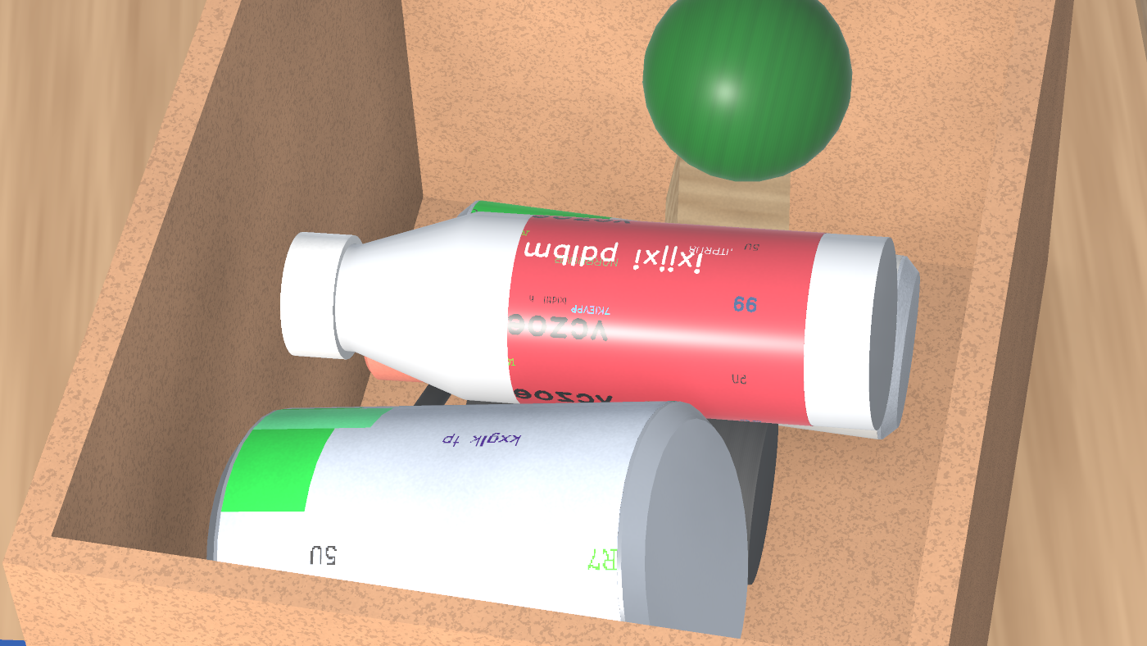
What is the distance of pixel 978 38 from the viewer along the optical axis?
3.288 ft

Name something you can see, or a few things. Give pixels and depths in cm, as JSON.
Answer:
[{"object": "ball", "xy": [747, 84], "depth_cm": 94.7}]

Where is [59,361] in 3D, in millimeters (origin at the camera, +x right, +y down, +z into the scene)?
(-154, 12, 1076)

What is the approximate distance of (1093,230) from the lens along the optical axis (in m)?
1.092

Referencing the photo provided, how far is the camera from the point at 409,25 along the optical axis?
1.046 metres

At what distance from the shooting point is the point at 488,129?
1076mm

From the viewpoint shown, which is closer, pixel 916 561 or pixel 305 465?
pixel 305 465

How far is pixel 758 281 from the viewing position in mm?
824

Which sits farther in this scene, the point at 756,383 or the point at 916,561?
the point at 916,561

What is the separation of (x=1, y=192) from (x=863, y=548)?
0.298 meters

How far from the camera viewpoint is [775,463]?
101.0 cm

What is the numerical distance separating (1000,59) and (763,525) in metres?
0.146

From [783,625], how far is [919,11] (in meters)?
0.175

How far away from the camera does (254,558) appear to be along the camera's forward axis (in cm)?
82.7

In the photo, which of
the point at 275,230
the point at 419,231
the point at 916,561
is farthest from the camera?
the point at 916,561

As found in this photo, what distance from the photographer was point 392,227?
1.069 m

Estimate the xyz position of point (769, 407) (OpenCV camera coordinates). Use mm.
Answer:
(45, 19, 831)

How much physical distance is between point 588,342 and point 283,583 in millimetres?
111
